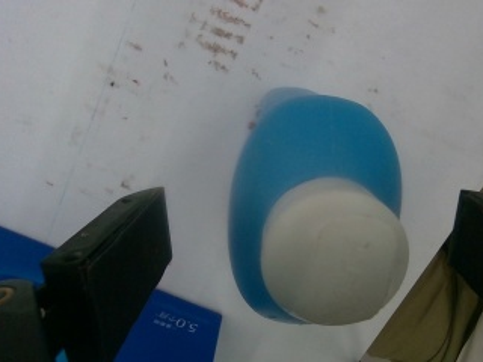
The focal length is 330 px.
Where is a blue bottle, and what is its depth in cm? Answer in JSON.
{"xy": [319, 243], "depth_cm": 6.2}
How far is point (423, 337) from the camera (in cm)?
39.6
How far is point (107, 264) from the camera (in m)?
0.066
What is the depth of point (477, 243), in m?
0.085
